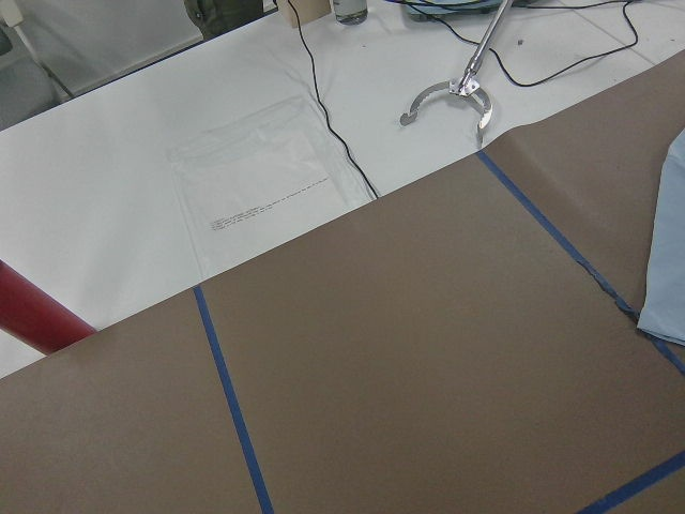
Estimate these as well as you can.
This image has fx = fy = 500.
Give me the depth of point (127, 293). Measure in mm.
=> Approx. 754 mm.
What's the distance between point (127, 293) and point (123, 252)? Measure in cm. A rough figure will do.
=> Approx. 8 cm.
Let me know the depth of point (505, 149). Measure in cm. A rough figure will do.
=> Approx. 65 cm.
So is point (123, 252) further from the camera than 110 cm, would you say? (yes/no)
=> No.
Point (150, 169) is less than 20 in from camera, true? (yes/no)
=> No.
